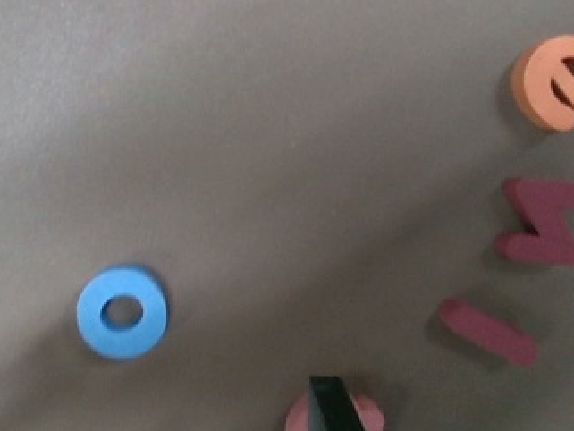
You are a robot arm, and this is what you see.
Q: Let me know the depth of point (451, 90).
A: About 20.7 centimetres.
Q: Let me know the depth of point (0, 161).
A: About 18.4 centimetres.
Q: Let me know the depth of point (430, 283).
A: About 21.4 centimetres.
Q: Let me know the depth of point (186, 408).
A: About 20.5 centimetres.
